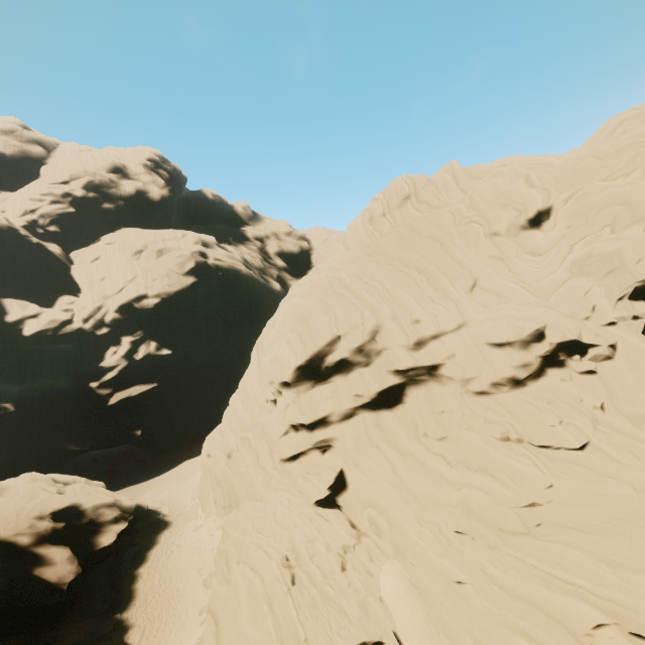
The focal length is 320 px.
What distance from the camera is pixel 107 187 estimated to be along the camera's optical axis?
6875 centimetres

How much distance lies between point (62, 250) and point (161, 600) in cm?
6197

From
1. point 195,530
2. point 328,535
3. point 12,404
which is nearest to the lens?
point 328,535

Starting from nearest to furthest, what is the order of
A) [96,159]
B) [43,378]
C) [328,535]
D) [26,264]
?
[328,535], [43,378], [26,264], [96,159]

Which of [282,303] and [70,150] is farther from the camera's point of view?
[70,150]

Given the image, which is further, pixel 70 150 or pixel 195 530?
pixel 70 150

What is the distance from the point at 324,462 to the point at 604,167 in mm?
30866

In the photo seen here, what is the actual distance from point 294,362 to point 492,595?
1795 cm

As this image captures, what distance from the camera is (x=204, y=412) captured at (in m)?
62.2

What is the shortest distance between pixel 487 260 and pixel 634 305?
10222mm

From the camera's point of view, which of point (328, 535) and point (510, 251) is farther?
point (510, 251)

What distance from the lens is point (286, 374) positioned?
1065 inches

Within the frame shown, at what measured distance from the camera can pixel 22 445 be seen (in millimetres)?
43000

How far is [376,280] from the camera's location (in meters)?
27.4

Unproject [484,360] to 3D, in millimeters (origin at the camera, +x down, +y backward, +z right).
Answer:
(2664, -22734, 11403)

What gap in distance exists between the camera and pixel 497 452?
2030 cm

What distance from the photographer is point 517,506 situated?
1739cm

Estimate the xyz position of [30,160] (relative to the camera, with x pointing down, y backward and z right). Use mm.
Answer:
(-35266, -70312, -63611)

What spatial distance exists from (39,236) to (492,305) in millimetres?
75266

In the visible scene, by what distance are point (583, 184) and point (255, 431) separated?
3473cm

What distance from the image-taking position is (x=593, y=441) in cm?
1852

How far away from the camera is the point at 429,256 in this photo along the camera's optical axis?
28828 millimetres

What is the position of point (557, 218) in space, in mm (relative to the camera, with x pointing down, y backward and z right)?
(-8157, -25219, 18402)
